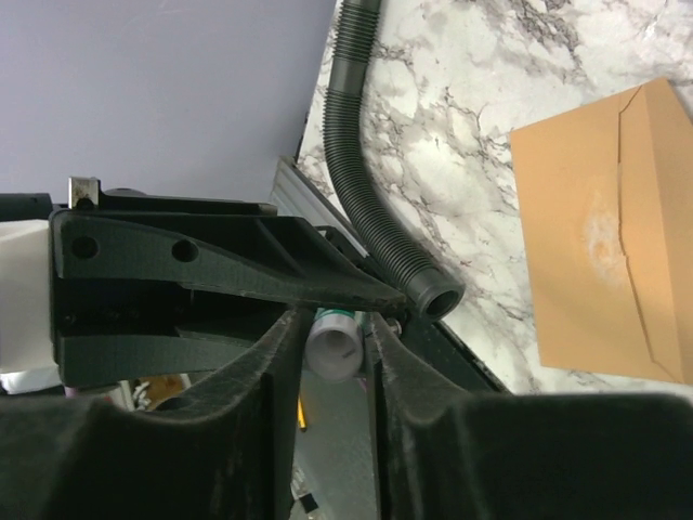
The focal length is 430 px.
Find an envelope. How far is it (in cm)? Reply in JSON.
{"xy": [604, 168], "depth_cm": 33.1}
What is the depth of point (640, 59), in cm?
30.5
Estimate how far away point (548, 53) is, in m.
0.357
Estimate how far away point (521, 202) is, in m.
0.392
